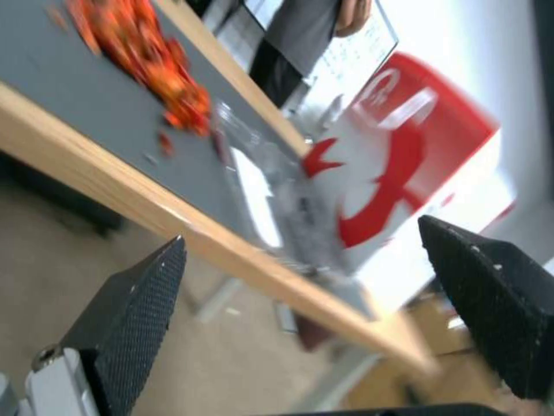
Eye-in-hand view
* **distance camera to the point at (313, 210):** 50.2cm
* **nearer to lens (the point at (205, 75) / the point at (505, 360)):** the point at (505, 360)
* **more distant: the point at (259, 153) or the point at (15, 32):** the point at (259, 153)
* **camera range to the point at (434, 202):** 46.2cm
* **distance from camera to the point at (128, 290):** 8.2cm
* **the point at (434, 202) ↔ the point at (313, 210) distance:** 20.0cm
